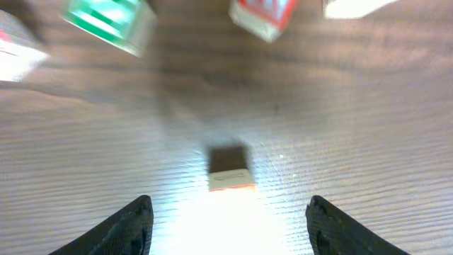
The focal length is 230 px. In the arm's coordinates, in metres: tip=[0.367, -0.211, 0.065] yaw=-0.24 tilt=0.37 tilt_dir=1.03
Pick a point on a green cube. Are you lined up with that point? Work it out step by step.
Green cube: at (120, 20)
Where the gripper would land: (215, 165)
Gap right in the picture ≈ -0.052 m
Gap up in the picture ≈ 0.085 m
Picture right, in the arm's axes = (cos(yaw), sin(yaw)) = (cos(-0.24), sin(-0.24)) = (0.971, -0.238)
Picture up, in the arm's axes = (-sin(yaw), cos(yaw)) = (0.238, 0.971)
Move = gap right × picture right + gap up × picture up = -0.052 × (0.971, -0.238) + 0.085 × (0.238, 0.971) = (-0.030, 0.095) m
New position = tip + move = (0.367, -0.211) + (-0.030, 0.095) = (0.337, -0.116) m
Distance to move = √((-0.030)² + 0.095²) = 0.100 m
Lined up (within 0.02 m)? 0.100 ≥ 0.02, so no
